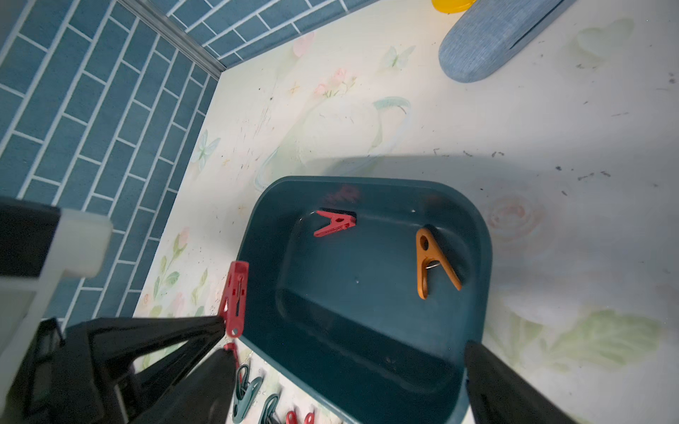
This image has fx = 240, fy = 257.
(1) How far to the left or right of where the gripper is pointing is the red clothespin near (x=232, y=305)?
[A] right: 86 mm [B] left: 86 mm
Solution: B
(2) Give me the fingertip distance to the orange clothespin near (x=430, y=253).
[A] 305 mm [B] 658 mm [C] 142 mm
Solution: C
(3) Is moving up or moving down in the wrist cam view what aims the gripper at the light blue oblong case near (x=498, y=25)?
[A] down [B] up
Solution: B
